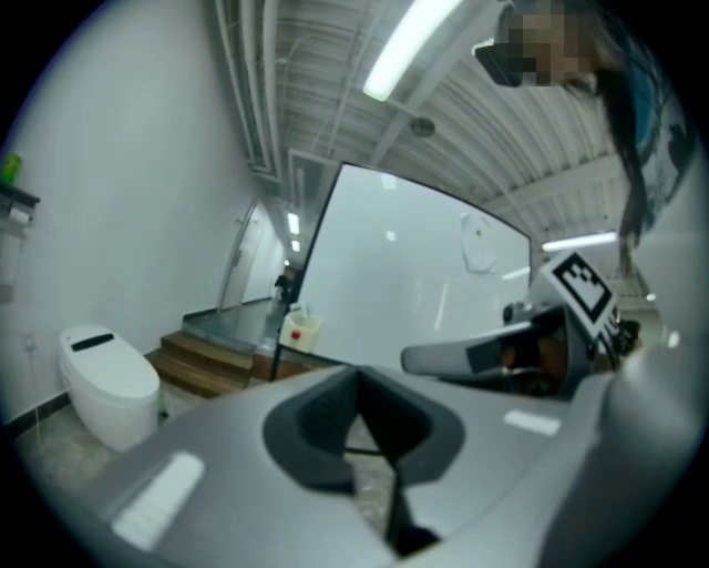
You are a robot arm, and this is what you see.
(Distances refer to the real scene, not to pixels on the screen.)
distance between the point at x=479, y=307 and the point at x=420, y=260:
37.9 cm
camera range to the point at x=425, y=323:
66.9 cm
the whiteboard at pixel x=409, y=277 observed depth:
68.6 cm
